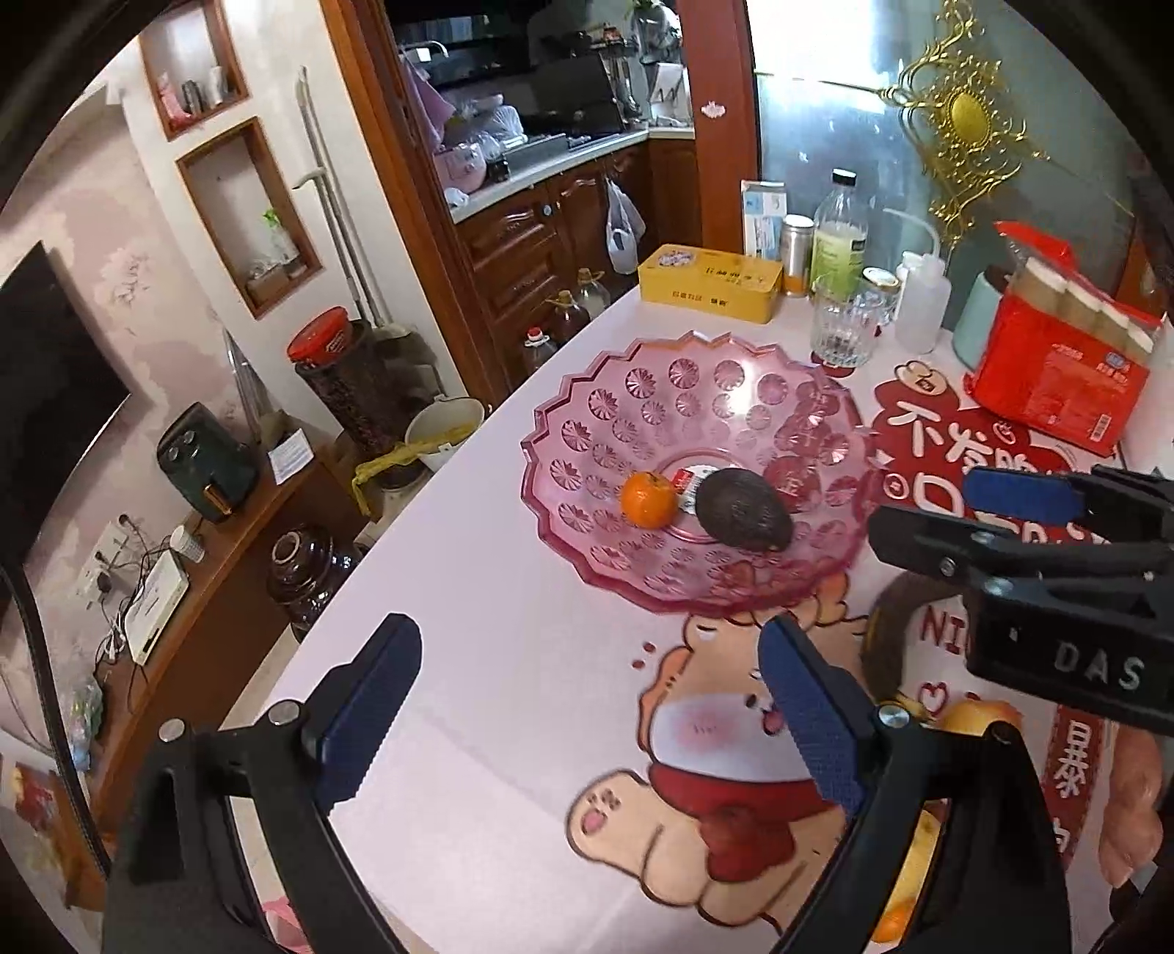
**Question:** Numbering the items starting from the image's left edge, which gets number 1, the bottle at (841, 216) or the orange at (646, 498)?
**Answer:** The orange.

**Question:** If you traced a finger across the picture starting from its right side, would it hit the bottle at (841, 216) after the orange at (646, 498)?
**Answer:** No.

